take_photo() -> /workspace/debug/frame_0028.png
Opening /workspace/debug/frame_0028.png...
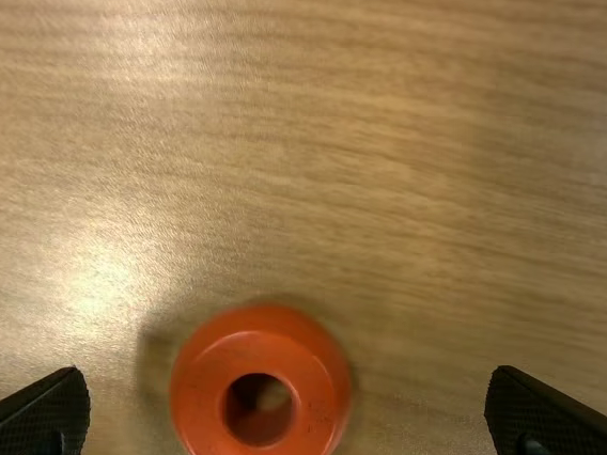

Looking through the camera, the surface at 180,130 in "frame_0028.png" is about 10.8 cm away.
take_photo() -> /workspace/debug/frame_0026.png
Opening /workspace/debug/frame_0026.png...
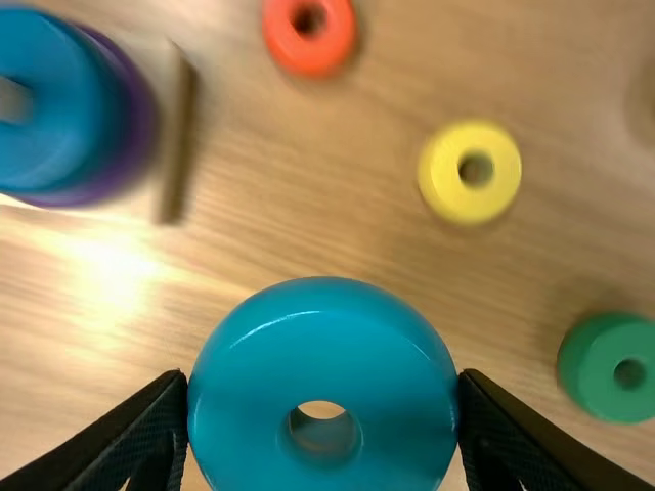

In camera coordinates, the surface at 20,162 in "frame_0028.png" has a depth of 10.7 cm.
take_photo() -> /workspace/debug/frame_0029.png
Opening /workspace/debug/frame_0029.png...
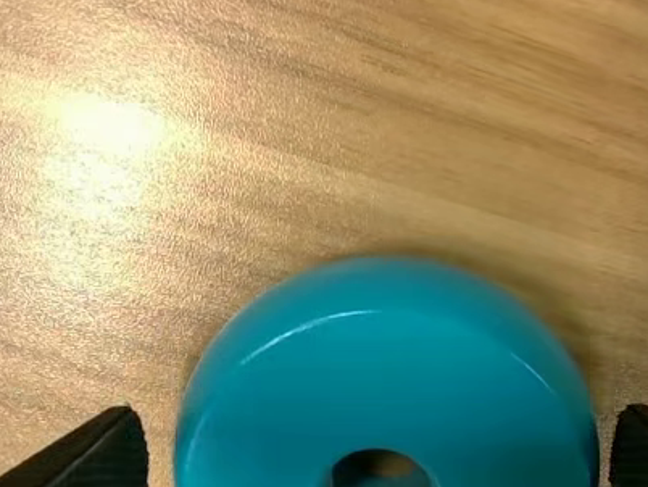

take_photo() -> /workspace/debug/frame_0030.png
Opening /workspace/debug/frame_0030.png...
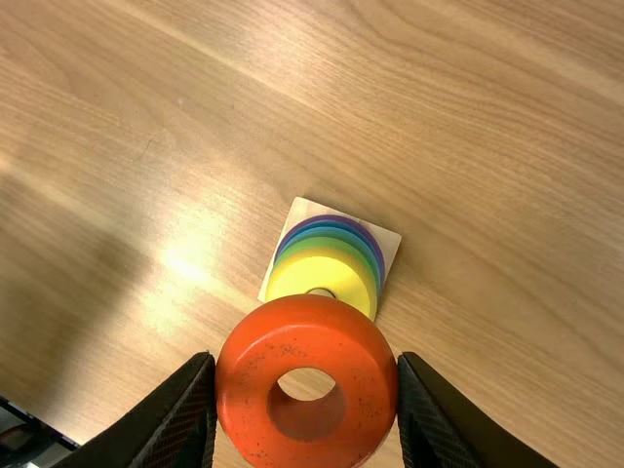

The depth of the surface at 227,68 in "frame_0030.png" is 29.9 cm.
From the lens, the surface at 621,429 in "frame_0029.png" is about 8.8 cm away.
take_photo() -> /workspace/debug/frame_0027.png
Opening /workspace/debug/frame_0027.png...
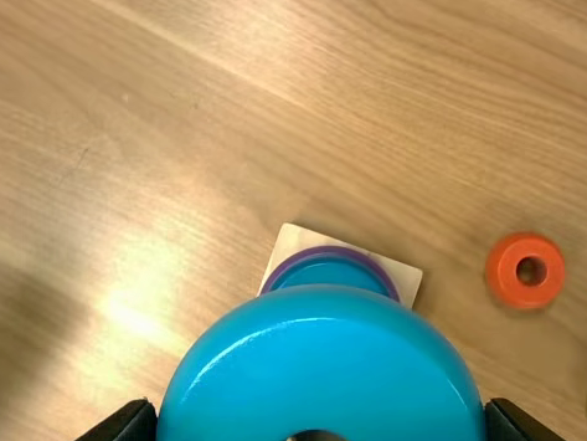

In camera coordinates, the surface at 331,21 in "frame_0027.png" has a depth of 29.5 cm.
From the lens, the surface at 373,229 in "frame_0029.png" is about 9.9 cm away.
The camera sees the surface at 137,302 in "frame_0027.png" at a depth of 29.5 cm.
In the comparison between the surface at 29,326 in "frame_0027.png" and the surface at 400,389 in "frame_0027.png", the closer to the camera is the surface at 400,389 in "frame_0027.png".
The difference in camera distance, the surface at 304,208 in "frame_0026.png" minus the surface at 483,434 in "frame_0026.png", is 12.6 cm.
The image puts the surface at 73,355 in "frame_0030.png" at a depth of 31.9 cm.
